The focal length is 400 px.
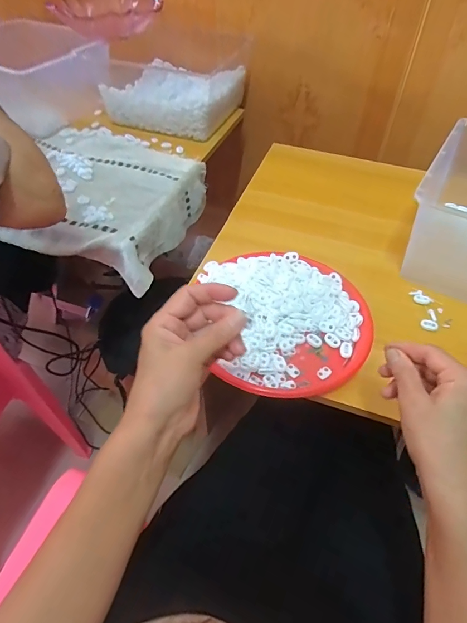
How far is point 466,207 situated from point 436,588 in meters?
0.621

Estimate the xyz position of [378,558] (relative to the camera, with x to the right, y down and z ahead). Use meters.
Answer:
(0.150, 0.256, 0.414)

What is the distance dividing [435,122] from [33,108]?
856mm

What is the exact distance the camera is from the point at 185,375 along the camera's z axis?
298 millimetres

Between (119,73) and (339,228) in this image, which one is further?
(119,73)

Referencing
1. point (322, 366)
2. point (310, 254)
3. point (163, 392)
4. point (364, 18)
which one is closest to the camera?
point (163, 392)

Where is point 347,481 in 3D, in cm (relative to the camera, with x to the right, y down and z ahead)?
(13.3, 19.9, 46.5)

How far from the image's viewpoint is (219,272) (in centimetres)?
55.2

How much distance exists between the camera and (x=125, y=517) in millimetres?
307

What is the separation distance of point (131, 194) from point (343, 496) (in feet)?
1.922

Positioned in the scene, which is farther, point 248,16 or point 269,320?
point 248,16

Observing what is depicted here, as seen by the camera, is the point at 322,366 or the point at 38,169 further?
the point at 322,366

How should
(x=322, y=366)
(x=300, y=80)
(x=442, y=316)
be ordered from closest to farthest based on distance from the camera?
(x=322, y=366) → (x=442, y=316) → (x=300, y=80)

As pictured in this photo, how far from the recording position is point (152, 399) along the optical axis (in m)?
0.287

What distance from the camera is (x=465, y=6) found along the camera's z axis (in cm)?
73.5

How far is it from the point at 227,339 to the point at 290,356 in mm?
207

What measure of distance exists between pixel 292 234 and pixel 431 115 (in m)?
0.500

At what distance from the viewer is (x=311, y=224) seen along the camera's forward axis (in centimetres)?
69.4

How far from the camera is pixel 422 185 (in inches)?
20.72

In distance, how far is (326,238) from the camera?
68.2 cm

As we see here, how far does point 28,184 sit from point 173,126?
0.505m

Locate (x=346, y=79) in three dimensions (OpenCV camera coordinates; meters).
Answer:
(0.252, -0.518, 0.890)

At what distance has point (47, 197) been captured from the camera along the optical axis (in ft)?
1.459
